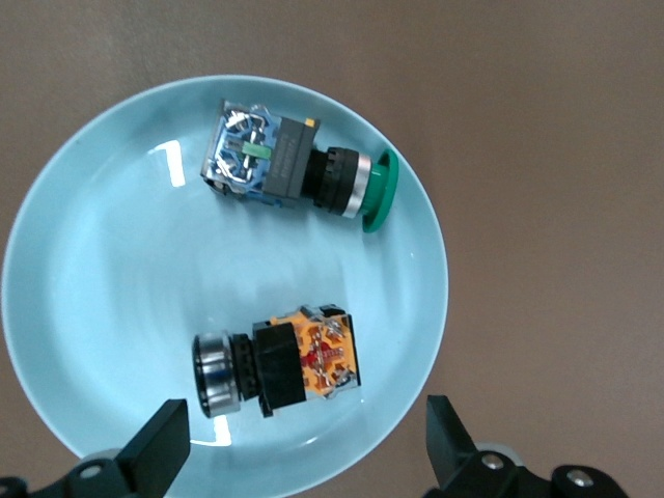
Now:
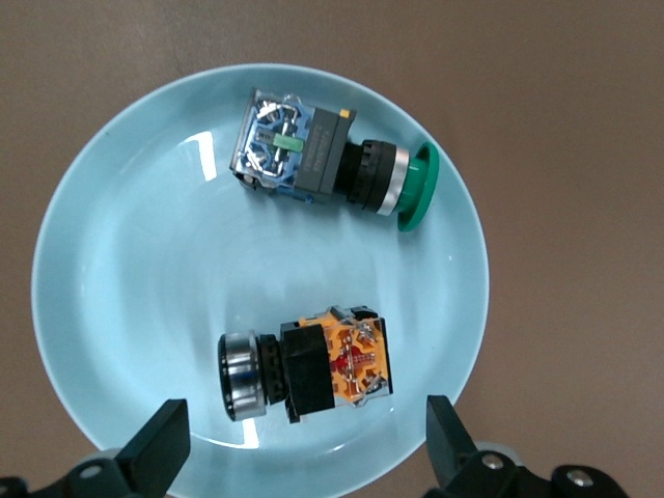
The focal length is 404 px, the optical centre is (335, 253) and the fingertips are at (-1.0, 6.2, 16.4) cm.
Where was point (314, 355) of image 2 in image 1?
[285, 351]
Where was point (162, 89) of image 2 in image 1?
[132, 99]
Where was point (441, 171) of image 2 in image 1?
[401, 176]
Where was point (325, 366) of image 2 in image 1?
[296, 362]
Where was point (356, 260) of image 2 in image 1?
[324, 261]
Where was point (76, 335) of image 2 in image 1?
[47, 341]
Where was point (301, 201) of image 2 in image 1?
[270, 206]
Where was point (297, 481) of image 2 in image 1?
[272, 475]
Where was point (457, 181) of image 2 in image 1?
[416, 185]
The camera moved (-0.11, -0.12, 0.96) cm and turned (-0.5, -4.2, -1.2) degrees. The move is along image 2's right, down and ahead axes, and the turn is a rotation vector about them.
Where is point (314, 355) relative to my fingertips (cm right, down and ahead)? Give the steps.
Same point in image 1: (285, 351)
Lens distortion: small
With the camera's turn undone = (285, 351) rotated by (0.5, 4.2, 1.2) degrees = (313, 346)
Parallax in y = 346 − 355 = -9 px, too small to triangulate
Estimated depth ≈ 15.8 cm
Right of the camera = (x − centre x) × depth / focal length = (314 − 335) × 15.8 / 404 = -0.8 cm
Down from the camera = (y − centre y) × depth / focal length = (355 − 253) × 15.8 / 404 = 4.0 cm
From the fingertips = (right, down, depth) − fingertips = (-0.8, 4.0, 15.8) − (-1.0, 6.2, 16.4) = (0.2, -2.2, -0.6) cm
Between the fingers? no
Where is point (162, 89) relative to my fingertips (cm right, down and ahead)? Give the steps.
Same point in image 1: (132, 99)
Lens distortion: small
With the camera's turn undone = (132, 99) rotated by (0.5, 4.2, 1.2) degrees = (170, 96)
Parallax in x = 170 − 162 = 8 px, too small to triangulate
Estimated depth ≈ 15.2 cm
Right of the camera = (x − centre x) × depth / focal length = (162 − 335) × 15.2 / 404 = -6.5 cm
Down from the camera = (y − centre y) × depth / focal length = (89 − 253) × 15.2 / 404 = -6.2 cm
From the fingertips = (right, down, depth) − fingertips = (-6.5, -6.2, 15.2) − (-1.0, 6.2, 16.4) = (-5.5, -12.4, -1.2) cm
Between the fingers? no
